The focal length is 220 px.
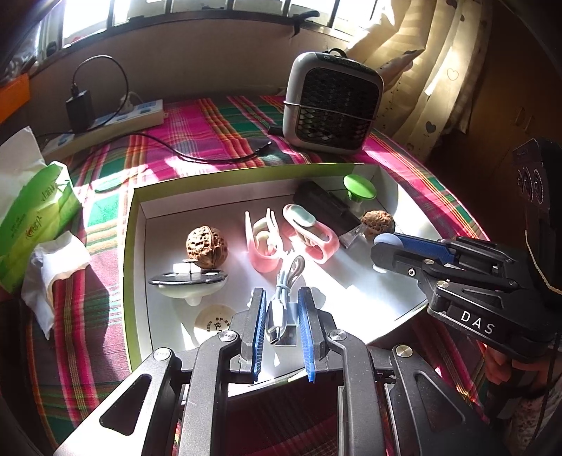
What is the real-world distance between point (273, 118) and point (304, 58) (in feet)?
0.517

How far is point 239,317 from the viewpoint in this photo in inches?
3.64

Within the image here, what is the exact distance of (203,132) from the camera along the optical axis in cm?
26.4

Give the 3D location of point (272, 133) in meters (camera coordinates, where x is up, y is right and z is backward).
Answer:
(0.151, -0.012, -0.284)

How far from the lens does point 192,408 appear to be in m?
0.042

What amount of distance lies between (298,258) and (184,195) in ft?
0.334

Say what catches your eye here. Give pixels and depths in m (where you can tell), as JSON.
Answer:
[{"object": "green tissue pack", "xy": [39, 217]}, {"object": "dark lid", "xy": [188, 282], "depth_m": 0.100}, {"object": "coiled white USB cable", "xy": [281, 302]}, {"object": "loose black cable", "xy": [200, 159]}]

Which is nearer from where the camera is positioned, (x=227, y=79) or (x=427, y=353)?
(x=427, y=353)

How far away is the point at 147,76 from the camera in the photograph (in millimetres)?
301

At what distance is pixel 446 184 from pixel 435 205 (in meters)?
0.739

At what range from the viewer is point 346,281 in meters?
0.157

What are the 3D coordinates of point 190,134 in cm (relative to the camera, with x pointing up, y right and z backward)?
(14.7, -12.5, -25.9)

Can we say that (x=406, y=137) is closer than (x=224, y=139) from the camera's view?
No

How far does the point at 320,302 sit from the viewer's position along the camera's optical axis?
143 mm

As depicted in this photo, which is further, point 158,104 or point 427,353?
point 158,104

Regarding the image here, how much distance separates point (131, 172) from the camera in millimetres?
192

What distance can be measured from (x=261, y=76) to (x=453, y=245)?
0.532m

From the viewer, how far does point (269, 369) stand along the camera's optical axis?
0.361 ft
